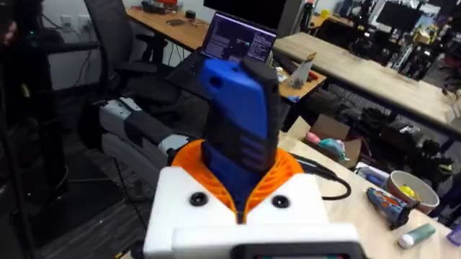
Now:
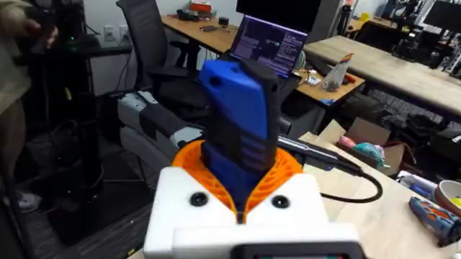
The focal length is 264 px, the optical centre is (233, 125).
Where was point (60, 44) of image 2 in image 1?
[18, 39]
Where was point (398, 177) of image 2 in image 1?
[356, 168]
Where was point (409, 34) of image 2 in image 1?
[364, 33]
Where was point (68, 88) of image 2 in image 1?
[25, 84]
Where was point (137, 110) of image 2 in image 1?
[121, 118]
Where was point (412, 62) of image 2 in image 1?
[366, 60]
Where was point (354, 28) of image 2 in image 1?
[315, 25]
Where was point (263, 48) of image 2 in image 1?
[234, 47]
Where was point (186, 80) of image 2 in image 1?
[155, 76]
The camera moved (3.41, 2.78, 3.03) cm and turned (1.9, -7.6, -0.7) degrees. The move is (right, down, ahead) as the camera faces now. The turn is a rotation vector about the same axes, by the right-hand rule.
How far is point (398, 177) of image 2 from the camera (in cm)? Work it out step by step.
In image 1: (356, 168)
Lens distortion: small
Corrected for the turn = (356, 168) rotated by (-1.9, 7.6, 0.7) degrees = (402, 183)
Parallax in y = 183 - 177 = 6 px, too small to triangulate
Depth ~ 98.3 cm
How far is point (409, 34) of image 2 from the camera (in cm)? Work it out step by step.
In image 1: (364, 33)
Lens distortion: small
Corrected for the turn = (364, 33) rotated by (-1.9, 7.6, 0.7) degrees = (410, 38)
Parallax in y = 38 - 34 = 4 px, too small to triangulate
Depth ~ 234.1 cm
